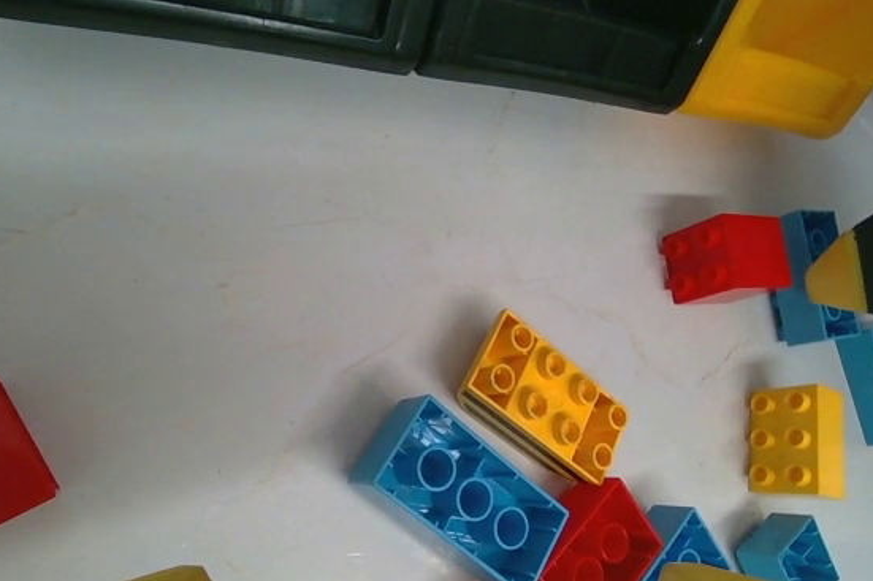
Is the yellow brick located at (x=523, y=387) small enough across to fit a 2 centimetres opening?
=> No.
Which would the camera see as farther away: the yellow brick located at (x=523, y=387) or the yellow-orange container located at (x=800, y=54)?
=> The yellow-orange container.
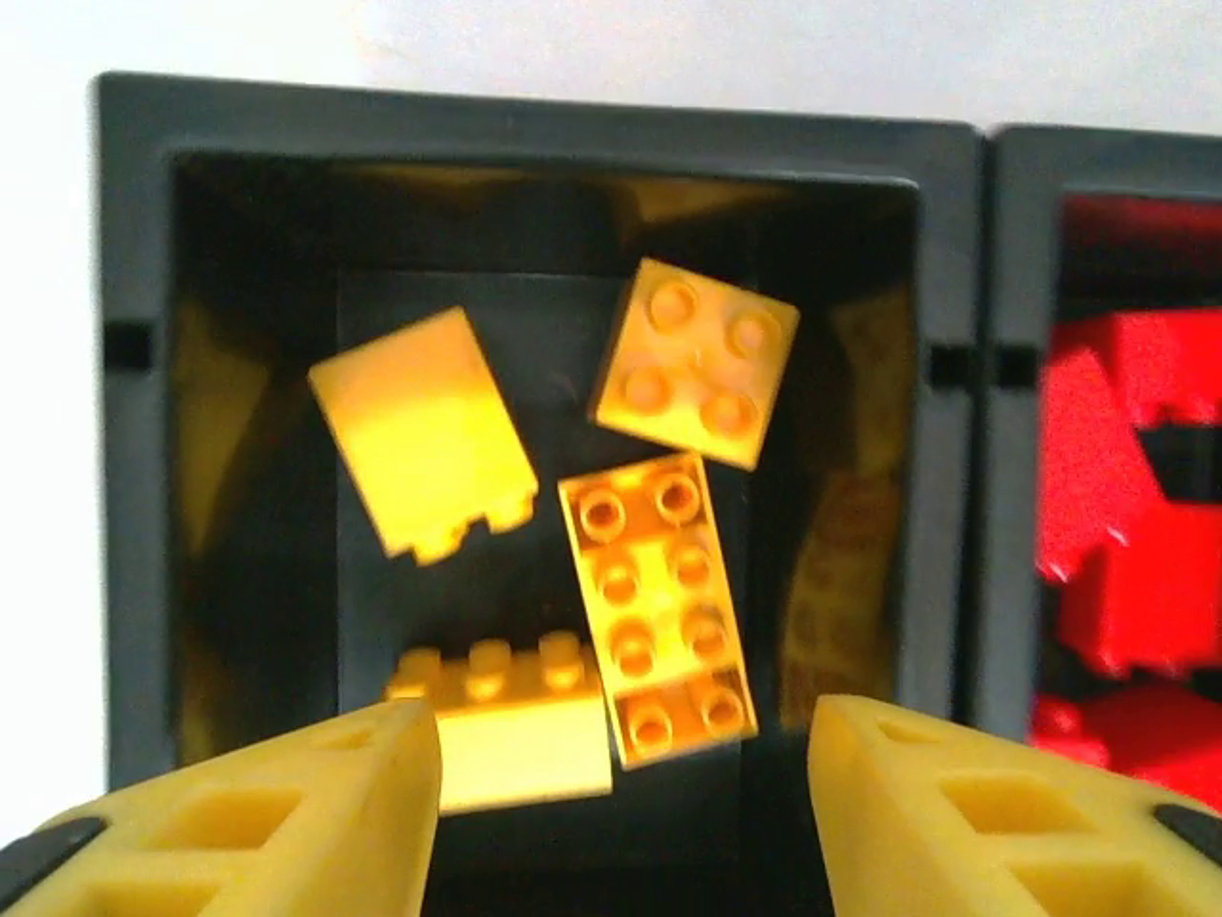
Is the yellow lego located at (x=413, y=409) small enough across to fit a 5.2 centimetres opening?
=> Yes.
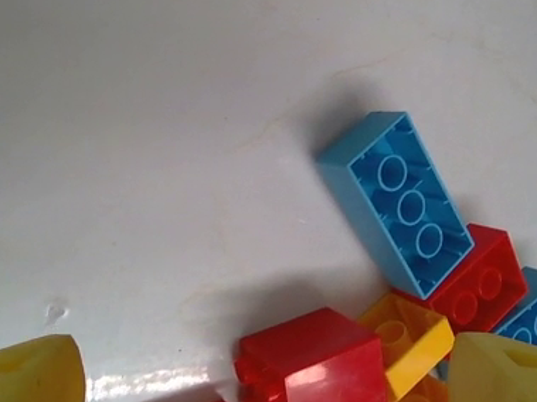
Is the blue lego located at (x=383, y=179) small enough across to fit a 6 centimetres opening?
=> Yes.
